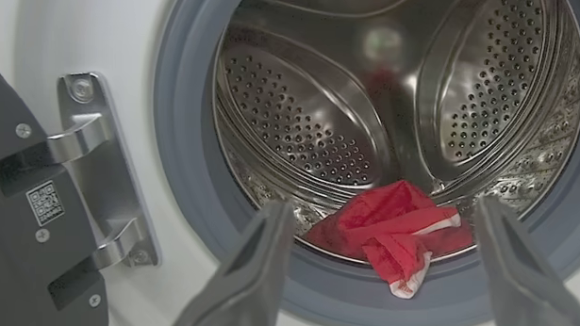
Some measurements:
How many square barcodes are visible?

Just one.

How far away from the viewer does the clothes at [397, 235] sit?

I'd estimate 0.437 m.

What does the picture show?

A red and white piece of fabric lies at the front of an open washing machine's metal drum, with two grey gripper fingers in the foreground.

